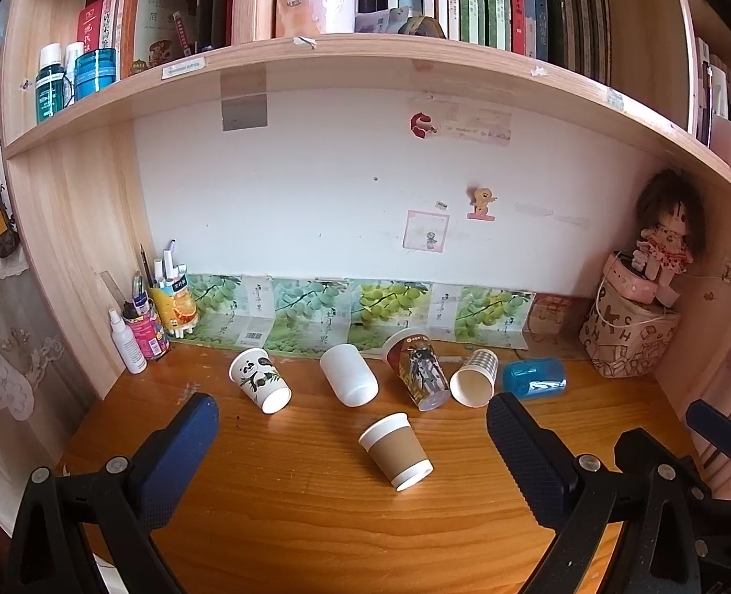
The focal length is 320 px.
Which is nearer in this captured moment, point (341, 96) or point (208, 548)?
point (208, 548)

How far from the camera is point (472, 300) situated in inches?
23.86

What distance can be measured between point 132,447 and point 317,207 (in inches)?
19.77

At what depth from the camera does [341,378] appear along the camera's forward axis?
46.3 cm

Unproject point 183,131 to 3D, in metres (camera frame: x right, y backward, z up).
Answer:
(-0.321, -0.453, 0.299)

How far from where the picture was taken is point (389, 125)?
45.2 cm

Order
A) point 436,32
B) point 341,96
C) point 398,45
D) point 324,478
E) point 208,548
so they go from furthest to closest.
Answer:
point 341,96
point 324,478
point 208,548
point 436,32
point 398,45

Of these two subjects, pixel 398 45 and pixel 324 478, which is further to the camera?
pixel 324 478

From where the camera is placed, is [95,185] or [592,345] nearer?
[95,185]

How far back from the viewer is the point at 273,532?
0.296 m

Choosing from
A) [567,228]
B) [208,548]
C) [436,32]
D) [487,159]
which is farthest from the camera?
[567,228]

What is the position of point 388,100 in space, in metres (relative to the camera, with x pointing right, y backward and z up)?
(0.039, -0.429, 0.302)

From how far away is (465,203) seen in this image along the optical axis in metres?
0.512

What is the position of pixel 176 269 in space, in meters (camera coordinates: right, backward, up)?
(-0.359, -0.536, 0.054)

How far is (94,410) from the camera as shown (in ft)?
1.295

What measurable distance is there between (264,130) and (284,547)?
0.596 meters

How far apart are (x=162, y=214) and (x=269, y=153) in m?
0.264

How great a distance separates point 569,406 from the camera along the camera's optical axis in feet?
1.531

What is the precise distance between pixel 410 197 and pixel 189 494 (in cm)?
55.9

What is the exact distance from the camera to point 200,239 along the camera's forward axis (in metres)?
0.568

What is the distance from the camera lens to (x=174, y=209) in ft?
1.751

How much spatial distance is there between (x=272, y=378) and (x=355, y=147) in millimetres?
377

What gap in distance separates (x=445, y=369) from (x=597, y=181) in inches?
18.09
